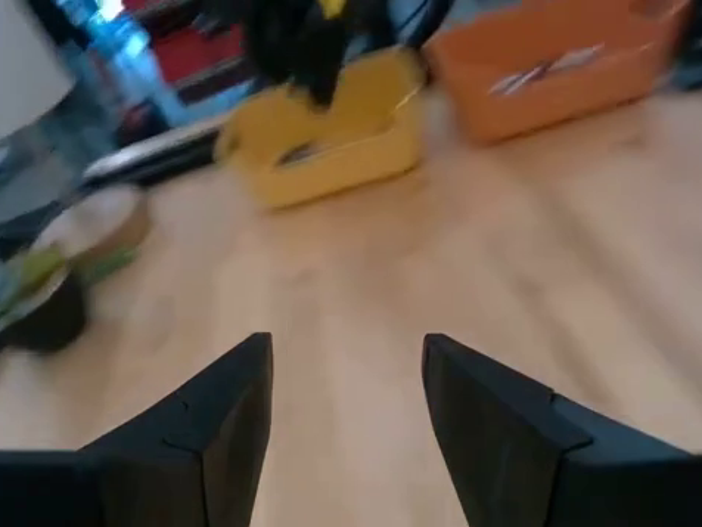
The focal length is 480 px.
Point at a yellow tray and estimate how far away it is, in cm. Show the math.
Position in the image: (347, 157)
Endpoints: (231, 167), (419, 101)
Size in the image = √((419 - 231)² + (167 - 101)²) = 199 px
True size ≈ 18.6 cm
Depth = focal length × true size / size in the image = 480 × 18.6 / 199 = 44.9 cm
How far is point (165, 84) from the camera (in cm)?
239.7
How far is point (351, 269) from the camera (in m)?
0.40
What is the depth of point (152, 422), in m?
0.06
